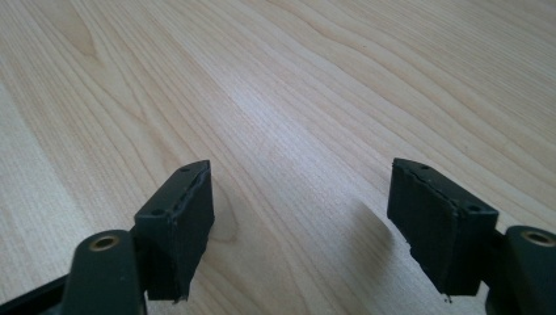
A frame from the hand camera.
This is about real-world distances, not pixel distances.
A straight line from the point at [20, 96] to the point at [472, 294] would be 7 inches long.
The distance from the camera to the point at [384, 164] is 5 inches.
Measured from the camera, the point at [426, 96] is 6 inches away.
The camera sees the point at [20, 96] at a depth of 5 inches.
Of the point at [472, 294] and the point at [105, 145], the lower depth value goes to the point at [472, 294].
The point at [308, 276] appears at a camera distance of 4 inches.
Along the camera's viewing axis, the point at [251, 51] is 6 inches out.
